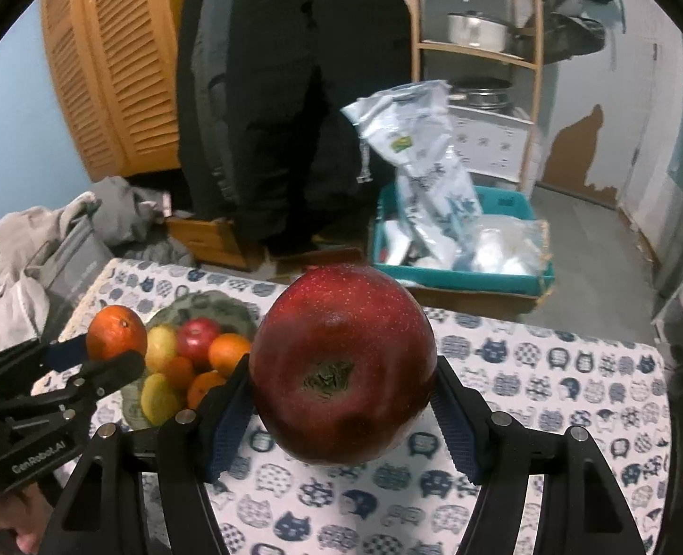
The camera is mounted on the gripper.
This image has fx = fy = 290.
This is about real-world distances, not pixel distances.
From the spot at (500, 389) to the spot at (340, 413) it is 32.9 centimetres.
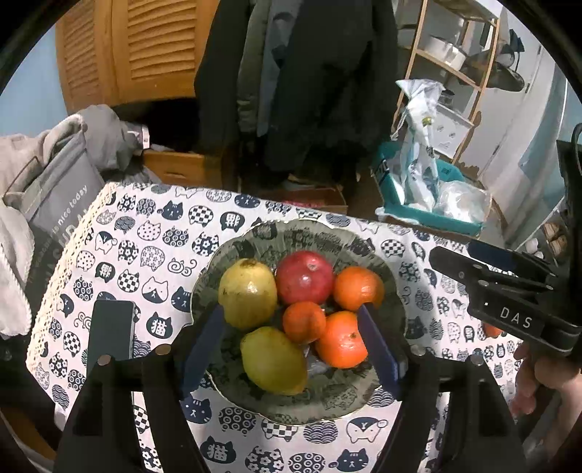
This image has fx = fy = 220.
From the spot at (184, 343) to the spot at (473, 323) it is 44.3 centimetres.
